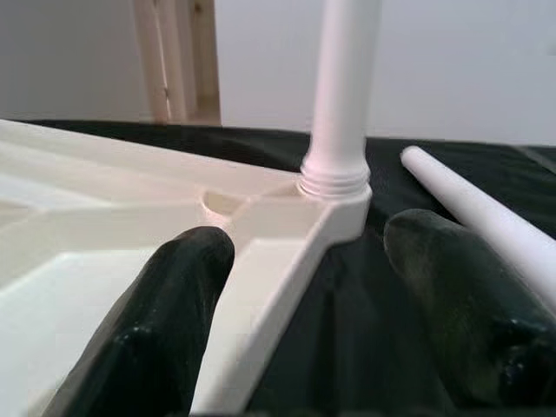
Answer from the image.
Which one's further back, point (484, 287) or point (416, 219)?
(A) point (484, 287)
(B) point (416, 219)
(B)
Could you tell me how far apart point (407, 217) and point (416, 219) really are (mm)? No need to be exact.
5 mm.
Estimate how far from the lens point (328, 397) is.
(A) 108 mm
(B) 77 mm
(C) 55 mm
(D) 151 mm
(D)
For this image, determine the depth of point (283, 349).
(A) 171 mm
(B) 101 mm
(A)
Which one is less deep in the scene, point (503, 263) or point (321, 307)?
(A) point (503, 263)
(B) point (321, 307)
(A)
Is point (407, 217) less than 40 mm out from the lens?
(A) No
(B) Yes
(A)
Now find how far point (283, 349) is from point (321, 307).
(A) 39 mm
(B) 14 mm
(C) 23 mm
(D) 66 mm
(A)
